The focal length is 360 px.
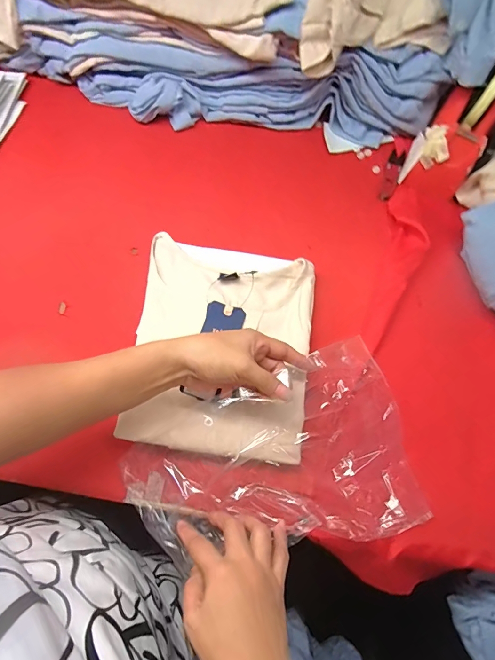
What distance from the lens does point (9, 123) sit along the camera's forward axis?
0.59m

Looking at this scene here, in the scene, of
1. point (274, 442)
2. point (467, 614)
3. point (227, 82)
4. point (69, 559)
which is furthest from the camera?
point (227, 82)

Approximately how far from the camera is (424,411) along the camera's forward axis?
1.535 feet

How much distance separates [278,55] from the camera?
0.53 meters

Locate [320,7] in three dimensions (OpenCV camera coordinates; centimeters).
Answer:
(8.7, -39.4, 48.2)

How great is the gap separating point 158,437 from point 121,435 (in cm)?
4.1

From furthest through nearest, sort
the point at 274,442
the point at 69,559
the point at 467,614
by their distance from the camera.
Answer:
1. the point at 467,614
2. the point at 274,442
3. the point at 69,559

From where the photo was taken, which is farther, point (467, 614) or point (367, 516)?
point (467, 614)

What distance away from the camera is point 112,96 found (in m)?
0.60

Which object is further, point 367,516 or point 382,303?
point 382,303

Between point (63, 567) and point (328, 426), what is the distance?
0.27 meters

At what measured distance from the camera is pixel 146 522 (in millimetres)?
369

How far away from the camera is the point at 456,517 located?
408mm

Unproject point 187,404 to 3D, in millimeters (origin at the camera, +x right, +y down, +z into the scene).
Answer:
(-67, 84, 392)

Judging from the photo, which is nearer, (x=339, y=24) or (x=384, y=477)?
(x=384, y=477)

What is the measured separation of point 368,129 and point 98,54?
1.416 feet

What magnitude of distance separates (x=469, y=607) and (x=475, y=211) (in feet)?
1.67

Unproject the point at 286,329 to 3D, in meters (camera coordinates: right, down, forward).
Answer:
(0.046, 0.002, 0.448)

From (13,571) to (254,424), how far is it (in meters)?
0.24

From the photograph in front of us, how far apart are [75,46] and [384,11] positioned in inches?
17.62

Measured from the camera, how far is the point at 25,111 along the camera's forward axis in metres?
0.60

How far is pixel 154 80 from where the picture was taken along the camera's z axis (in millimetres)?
578

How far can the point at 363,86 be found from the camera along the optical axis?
560 mm
